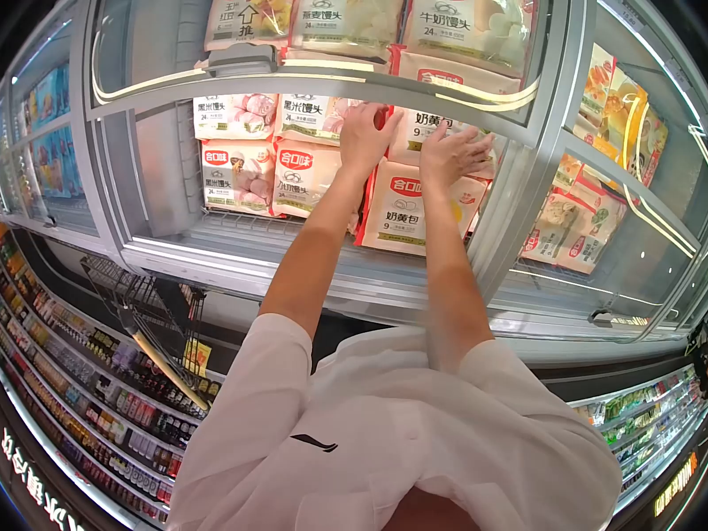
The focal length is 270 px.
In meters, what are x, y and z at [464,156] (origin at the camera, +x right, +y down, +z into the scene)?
(0.180, -0.177, 0.388)

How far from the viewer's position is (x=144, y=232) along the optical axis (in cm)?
45.8

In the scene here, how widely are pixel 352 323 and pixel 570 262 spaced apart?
29.09 inches

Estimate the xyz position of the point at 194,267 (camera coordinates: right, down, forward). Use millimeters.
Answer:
(-290, 5, 433)

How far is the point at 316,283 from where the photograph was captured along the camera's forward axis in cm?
31.7

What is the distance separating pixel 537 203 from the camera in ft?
0.979

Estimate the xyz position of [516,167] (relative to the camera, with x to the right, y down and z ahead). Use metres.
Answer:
(0.207, -0.125, 0.284)

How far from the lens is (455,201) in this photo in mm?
513

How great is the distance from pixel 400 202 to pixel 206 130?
0.487 m

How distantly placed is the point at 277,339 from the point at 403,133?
15.56 inches

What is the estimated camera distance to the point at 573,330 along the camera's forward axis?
0.468 meters

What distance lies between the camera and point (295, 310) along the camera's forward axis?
29.4cm

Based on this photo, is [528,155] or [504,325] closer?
[528,155]

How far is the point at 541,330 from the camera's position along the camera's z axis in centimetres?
45.7

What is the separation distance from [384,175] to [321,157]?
0.147m

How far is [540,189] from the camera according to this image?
0.281 metres

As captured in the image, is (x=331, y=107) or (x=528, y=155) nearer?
(x=528, y=155)

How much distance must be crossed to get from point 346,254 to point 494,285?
376 mm

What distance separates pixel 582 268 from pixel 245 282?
1.004 metres

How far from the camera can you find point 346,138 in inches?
16.06
